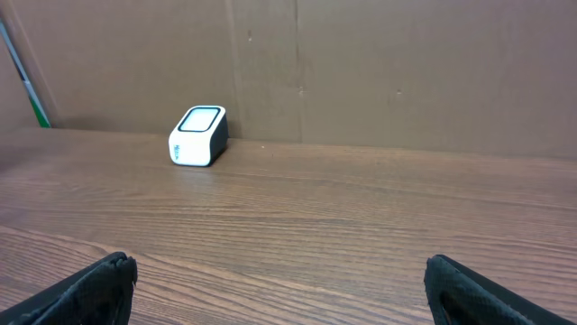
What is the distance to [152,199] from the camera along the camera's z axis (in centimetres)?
47.8

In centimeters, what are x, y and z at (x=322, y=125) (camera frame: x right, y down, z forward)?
(7.8, -7.7, 62.6)

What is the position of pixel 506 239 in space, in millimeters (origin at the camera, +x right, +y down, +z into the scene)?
(266, 95, 350)

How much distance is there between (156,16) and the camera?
0.636 metres

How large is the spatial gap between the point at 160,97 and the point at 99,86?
195mm

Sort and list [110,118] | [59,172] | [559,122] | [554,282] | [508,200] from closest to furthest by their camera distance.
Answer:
[554,282]
[508,200]
[559,122]
[59,172]
[110,118]

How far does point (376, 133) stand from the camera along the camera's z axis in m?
0.599

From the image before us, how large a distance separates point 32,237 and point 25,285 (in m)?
0.102

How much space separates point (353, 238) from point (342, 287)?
78mm

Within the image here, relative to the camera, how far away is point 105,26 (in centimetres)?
68.9

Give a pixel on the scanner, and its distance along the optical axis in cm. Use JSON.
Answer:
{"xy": [197, 135], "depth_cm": 55.7}

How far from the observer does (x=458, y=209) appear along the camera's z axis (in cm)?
40.7

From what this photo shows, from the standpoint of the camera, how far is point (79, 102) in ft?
2.711

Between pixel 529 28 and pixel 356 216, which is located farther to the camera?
pixel 529 28

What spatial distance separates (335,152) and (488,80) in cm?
29.2

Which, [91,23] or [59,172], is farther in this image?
[91,23]

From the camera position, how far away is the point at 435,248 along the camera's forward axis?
345 millimetres

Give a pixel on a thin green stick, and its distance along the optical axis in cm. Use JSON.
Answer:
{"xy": [26, 86], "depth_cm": 86.9}

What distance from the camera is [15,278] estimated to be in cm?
34.1
